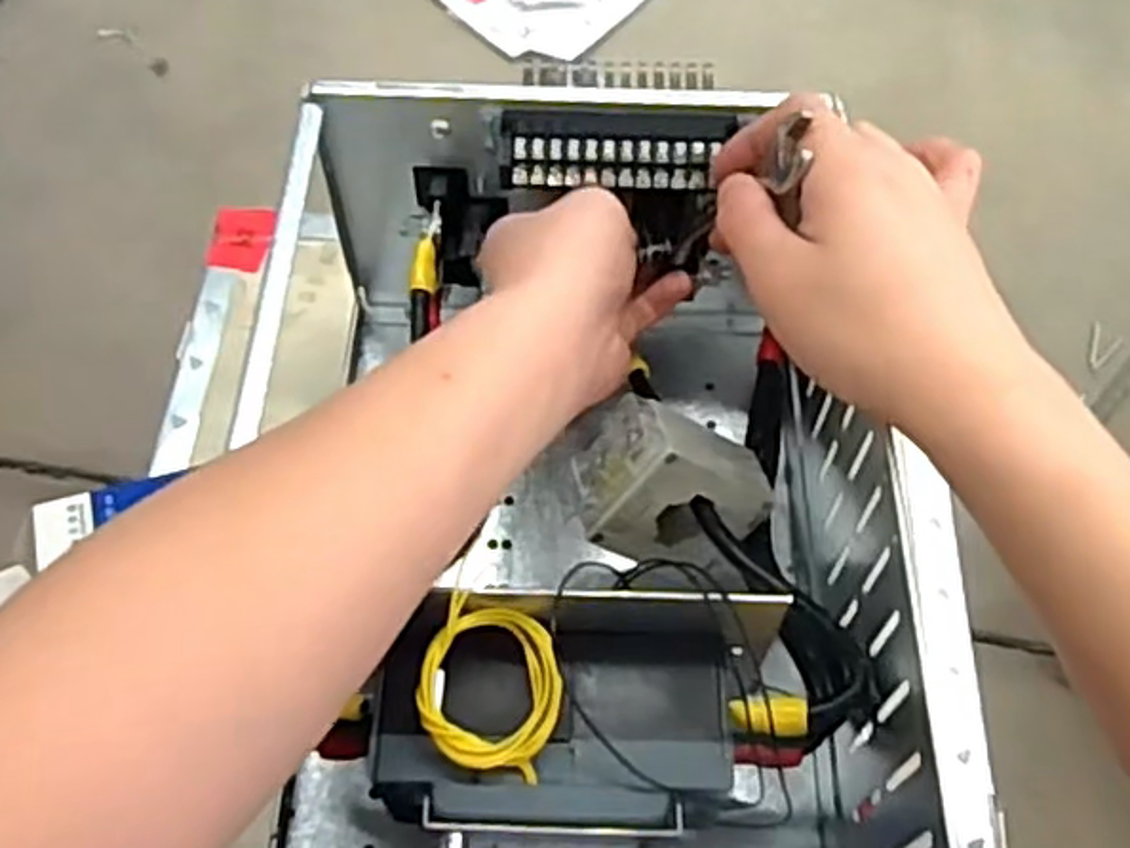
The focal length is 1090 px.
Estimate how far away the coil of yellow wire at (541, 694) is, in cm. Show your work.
Edges: (518, 609), (465, 769)
Physical size ~ 5.9 cm
Apparent size = sqrt((518 - 465)**2 + (769 - 609)**2) = 169 px
Depth = focal length * physical size / apparent size = 1090 * 5.9 / 169 = 38.1 cm
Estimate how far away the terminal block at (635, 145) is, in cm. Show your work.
Edges: (499, 122), (740, 127)
Physical size ~ 11.1 cm
Apparent size = sqrt((740 - 499)**2 + (127 - 122)**2) = 241 px
Depth = focal length * physical size / apparent size = 1090 * 11.1 / 241 = 50.2 cm
